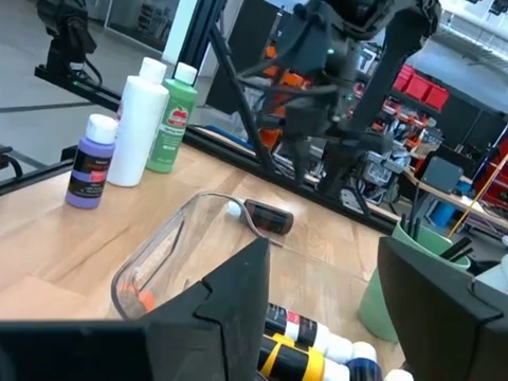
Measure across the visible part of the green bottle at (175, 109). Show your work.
Physical span ≈ 16.1 cm
Edge pixels: (162, 172), (185, 64)
Apparent span = √((185 - 162)² + (172 - 64)²) = 110 px
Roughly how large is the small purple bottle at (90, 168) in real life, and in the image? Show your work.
Physical span ≈ 10.3 cm
Edge pixels: (79, 208), (105, 116)
Apparent span = √((105 - 79)² + (208 - 116)²) = 96 px
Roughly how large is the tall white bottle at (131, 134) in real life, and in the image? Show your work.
Physical span ≈ 16.1 cm
Edge pixels: (115, 184), (156, 61)
Apparent span = √((156 - 115)² + (184 - 61)²) = 130 px
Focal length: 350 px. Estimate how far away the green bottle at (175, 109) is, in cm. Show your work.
Depth = focal length · physical span / apparent span = 350 · 16.1 / 110 = 51.2 cm
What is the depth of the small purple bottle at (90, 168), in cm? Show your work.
Depth = focal length · physical span / apparent span = 350 · 10.3 / 96 = 37.6 cm
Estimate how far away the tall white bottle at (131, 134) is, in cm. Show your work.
Depth = focal length · physical span / apparent span = 350 · 16.1 / 130 = 43.3 cm
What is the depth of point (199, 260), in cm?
37.3
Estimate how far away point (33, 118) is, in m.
2.335
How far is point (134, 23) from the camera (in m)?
4.478
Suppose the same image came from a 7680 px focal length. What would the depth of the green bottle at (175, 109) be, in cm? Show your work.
Depth = focal length · physical span / apparent span = 7680 · 16.1 / 110 = 1124.1 cm
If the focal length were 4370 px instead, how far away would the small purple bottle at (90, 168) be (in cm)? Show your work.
Depth = focal length · physical span / apparent span = 4370 · 10.3 / 96 = 468.9 cm
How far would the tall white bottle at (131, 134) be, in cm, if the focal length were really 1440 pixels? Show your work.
Depth = focal length · physical span / apparent span = 1440 · 16.1 / 130 = 178.3 cm
